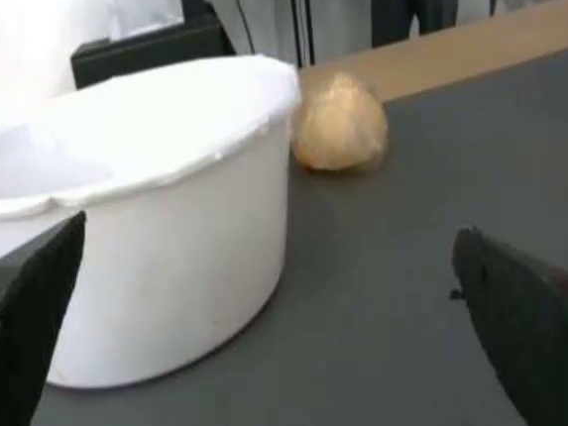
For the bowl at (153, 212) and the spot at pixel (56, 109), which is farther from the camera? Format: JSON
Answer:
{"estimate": "spot at pixel (56, 109)"}
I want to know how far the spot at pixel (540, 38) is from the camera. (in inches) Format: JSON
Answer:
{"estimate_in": 26.6}
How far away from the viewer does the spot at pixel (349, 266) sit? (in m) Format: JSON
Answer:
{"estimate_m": 0.308}
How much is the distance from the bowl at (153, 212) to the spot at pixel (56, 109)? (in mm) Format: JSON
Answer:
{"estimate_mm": 214}
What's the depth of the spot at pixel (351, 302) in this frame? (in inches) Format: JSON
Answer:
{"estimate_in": 10.9}
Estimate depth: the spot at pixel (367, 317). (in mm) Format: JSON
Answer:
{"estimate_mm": 265}
